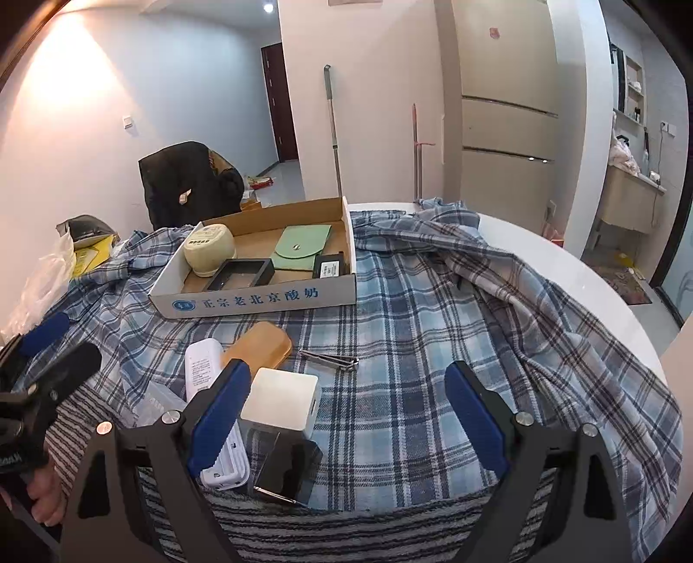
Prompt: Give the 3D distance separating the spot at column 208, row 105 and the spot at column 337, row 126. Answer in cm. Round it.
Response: Roughly 190 centimeters.

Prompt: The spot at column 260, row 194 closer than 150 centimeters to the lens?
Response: No.

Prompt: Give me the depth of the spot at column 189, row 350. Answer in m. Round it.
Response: Roughly 0.22 meters.

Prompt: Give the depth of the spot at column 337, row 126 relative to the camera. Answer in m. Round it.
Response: Roughly 1.45 meters.

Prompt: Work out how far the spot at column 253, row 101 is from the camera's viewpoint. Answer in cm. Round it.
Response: Roughly 303 centimeters.

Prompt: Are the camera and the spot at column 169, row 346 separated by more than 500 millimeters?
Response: No.

